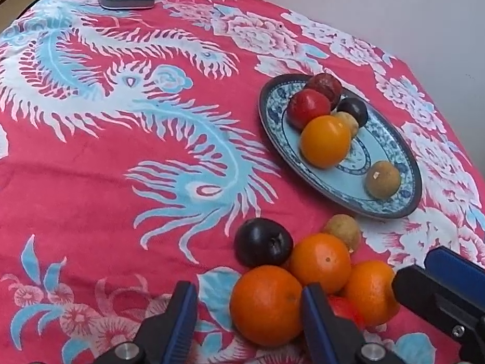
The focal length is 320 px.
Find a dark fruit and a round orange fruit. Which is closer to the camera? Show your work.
Dark fruit: pixel (261, 242), depth ≈ 14.2 cm
Round orange fruit: pixel (264, 304), depth ≈ 11.8 cm
Compare the depths: 11.8 < 14.2
Closer: round orange fruit
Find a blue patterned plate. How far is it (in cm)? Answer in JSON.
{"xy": [377, 140], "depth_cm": 26.3}
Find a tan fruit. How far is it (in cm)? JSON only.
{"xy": [342, 227], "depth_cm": 16.5}
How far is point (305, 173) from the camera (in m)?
0.194
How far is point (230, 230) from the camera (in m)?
0.163
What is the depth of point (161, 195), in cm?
16.0
